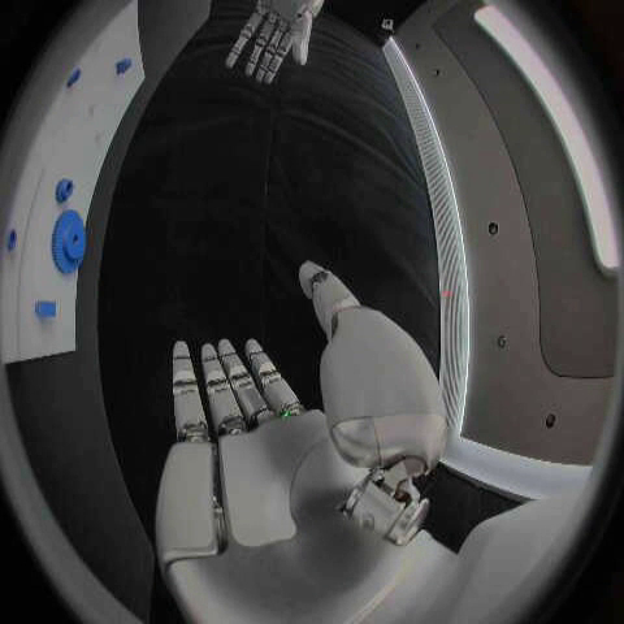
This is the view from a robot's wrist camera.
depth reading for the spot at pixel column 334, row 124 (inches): 31
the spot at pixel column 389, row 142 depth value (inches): 39
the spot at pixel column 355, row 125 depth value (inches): 34
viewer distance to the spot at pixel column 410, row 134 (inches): 47
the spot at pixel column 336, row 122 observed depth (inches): 31
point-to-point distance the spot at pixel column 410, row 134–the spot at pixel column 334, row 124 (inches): 41
